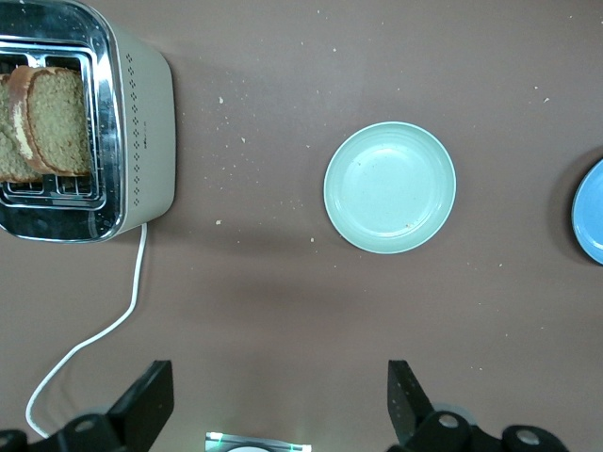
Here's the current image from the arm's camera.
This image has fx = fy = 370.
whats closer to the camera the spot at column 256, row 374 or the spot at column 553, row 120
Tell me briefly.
The spot at column 553, row 120, it seems.
